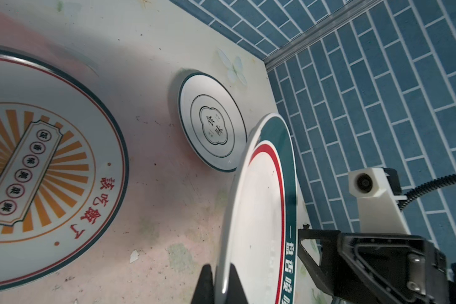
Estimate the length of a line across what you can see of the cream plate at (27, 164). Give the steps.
True size ≈ 18.3 cm
Edge pixels: (26, 57), (26, 282)
Size in pixels = 282 - 57 = 225 px
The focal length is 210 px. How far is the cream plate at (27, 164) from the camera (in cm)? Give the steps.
Depth = focal length · true size / size in pixels = 210 · 18.3 / 225 = 17.1 cm
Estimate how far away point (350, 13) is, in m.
0.602
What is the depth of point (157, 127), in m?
0.309
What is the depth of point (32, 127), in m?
0.196
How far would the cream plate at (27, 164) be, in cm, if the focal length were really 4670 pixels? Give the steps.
Depth = focal length · true size / size in pixels = 4670 · 18.3 / 225 = 379.8 cm
